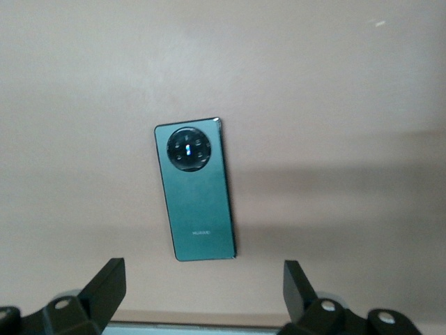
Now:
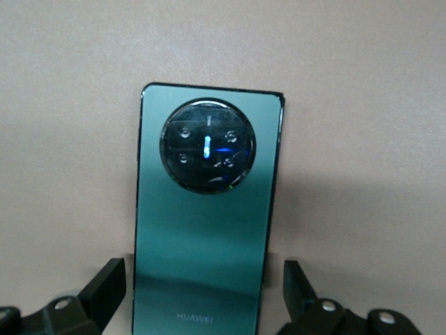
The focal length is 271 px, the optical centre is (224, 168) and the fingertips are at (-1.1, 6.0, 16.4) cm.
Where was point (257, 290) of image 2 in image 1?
[228, 221]
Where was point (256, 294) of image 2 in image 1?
[229, 223]
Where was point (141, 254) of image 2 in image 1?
[170, 206]
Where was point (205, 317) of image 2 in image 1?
[206, 231]
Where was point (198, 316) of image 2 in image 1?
[203, 231]
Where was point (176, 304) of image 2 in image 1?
[191, 228]
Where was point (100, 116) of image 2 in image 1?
[137, 145]
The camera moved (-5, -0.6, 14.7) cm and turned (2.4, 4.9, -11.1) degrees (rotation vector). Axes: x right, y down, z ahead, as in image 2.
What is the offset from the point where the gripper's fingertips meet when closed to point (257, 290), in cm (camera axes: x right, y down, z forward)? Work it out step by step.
Match in image 1: (228, 221)
Lens distortion: small
Corrected for the turn = (228, 221) rotated by (-2.4, -4.9, 11.1) degrees = (193, 231)
Shift in x = 193 − 257 = -64 px
Pixels from centre = 193 − 224 = -31 px
Depth = (focal length × move right − pixels from centre × move ahead) ÷ shift = (271 × (-5) − (-31) × 14.7) ÷ (-64) = (-1355 − (-455.7)) ÷ (-64) = -899.3 ÷ (-64) = 14.1 cm
Right of the camera = (x − centre x) × depth ÷ focal length = (257 − 224) × 14.1 ÷ 271 = 1.7 cm
Down from the camera = (y − centre y) × depth ÷ focal length = (290 − 168) × 14.1 ÷ 271 = 6.3 cm
Offset = (right, down, depth) − fingertips = (1.7, 6.3, 14.1) − (-1.1, 6.0, 16.4) = (2.8, 0.3, -2.3) cm
Is that point where the fingertips would close? maybe
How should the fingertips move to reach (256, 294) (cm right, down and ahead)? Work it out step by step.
Match in image 1: (229, 223)
Lens distortion: small
Corrected for the turn = (229, 223) rotated by (-2.4, -4.9, 11.1) degrees = (194, 233)
Shift in x = 194 − 256 = -62 px
Pixels from centre = 194 − 224 = -30 px
Depth = (focal length × move right − pixels from centre × move ahead) ÷ shift = (271 × (-5) − (-30) × 14.7) ÷ (-62) = (-1355 − (-441)) ÷ (-62) = -914 ÷ (-62) = 14.7 cm
Right of the camera = (x − centre x) × depth ÷ focal length = (256 − 224) × 14.7 ÷ 271 = 1.7 cm
Down from the camera = (y − centre y) × depth ÷ focal length = (294 − 168) × 14.7 ÷ 271 = 6.8 cm
Offset = (right, down, depth) − fingertips = (1.7, 6.8, 14.7) − (-1.1, 6.0, 16.4) = (2.8, 0.8, -1.7) cm
Is that point where the fingertips would close? maybe
